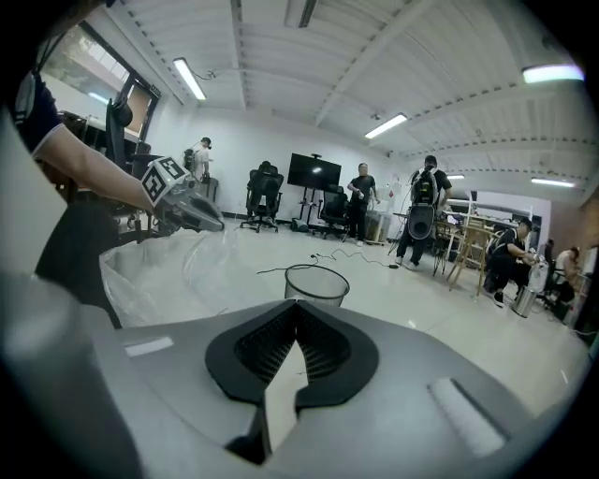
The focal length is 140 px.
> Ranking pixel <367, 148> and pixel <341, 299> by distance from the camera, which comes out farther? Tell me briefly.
Out of pixel <367, 148> and pixel <341, 299>, the one further from the camera is pixel <367, 148>.
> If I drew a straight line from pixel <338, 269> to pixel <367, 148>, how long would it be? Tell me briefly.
Between pixel <338, 269> and pixel <367, 148>, the distance is 3.96 m.
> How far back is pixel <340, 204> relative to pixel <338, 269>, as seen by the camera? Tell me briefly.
Taking pixel <338, 269> as the reference, pixel <340, 204> is farther away by 1.66 m.
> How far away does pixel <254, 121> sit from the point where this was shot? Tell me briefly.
Measured from the camera, pixel <254, 121> is 2.82 m away.
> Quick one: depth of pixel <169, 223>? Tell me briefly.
The distance between the lens and pixel <169, 223> is 0.24 m.
